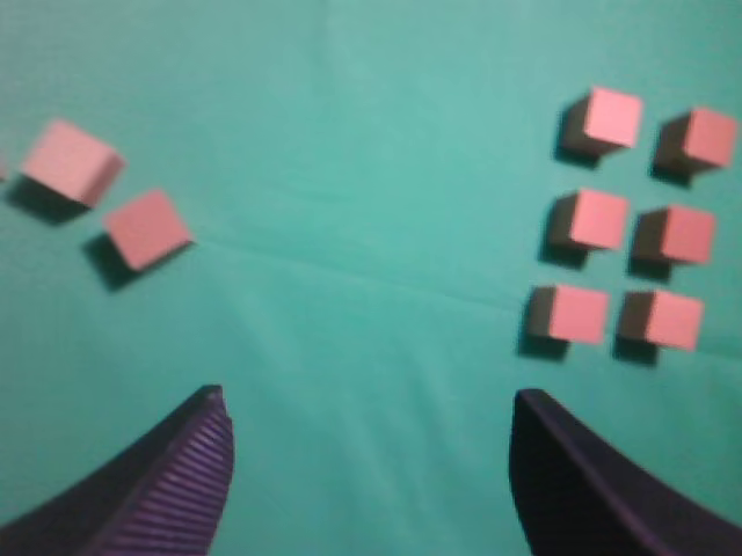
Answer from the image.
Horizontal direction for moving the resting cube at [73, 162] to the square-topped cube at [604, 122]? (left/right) right
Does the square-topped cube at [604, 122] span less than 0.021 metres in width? No
